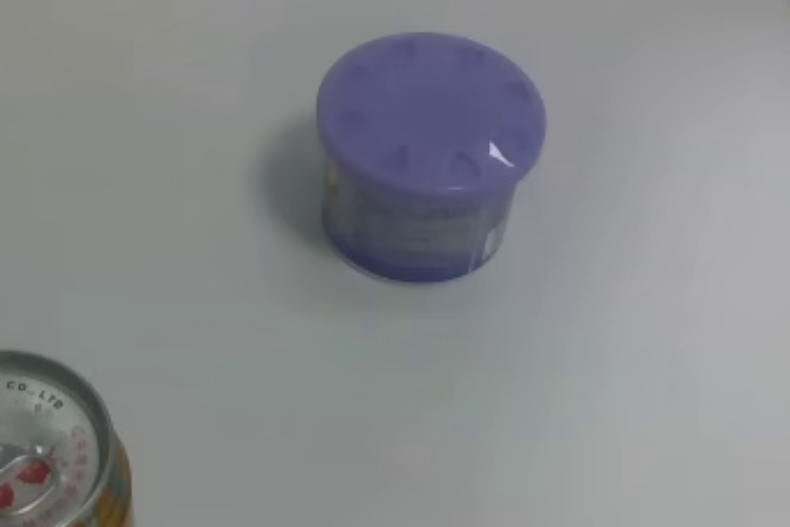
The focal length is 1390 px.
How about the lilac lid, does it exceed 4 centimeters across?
yes
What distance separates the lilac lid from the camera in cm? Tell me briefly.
Relative to the camera, the lilac lid sits at a depth of 45.7 centimeters.
